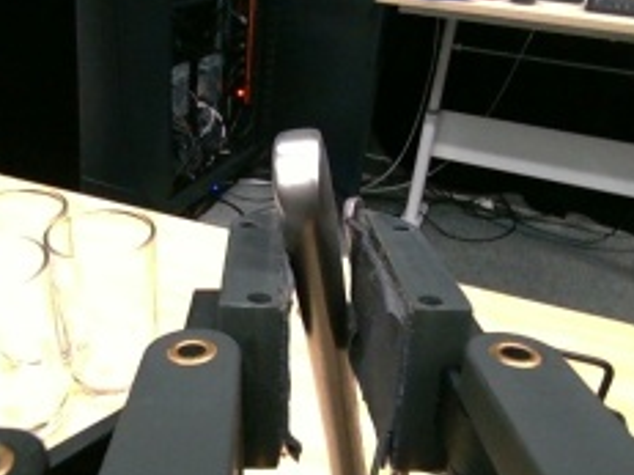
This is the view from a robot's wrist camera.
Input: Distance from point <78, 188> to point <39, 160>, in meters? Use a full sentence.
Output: Taking depth into account, point <39, 160> and point <78, 188> are 0.12 m apart.
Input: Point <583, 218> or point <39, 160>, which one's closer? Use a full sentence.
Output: Between point <39, 160> and point <583, 218>, the lens is nearest to point <39, 160>.
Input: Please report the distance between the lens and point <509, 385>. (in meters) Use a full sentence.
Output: The distance between the lens and point <509, 385> is 0.07 m.
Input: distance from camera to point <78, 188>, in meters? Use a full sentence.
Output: The camera is separated from point <78, 188> by 1.53 m.
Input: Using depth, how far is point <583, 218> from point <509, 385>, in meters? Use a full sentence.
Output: The actual distance between point <583, 218> and point <509, 385> is close to 2.23 m.
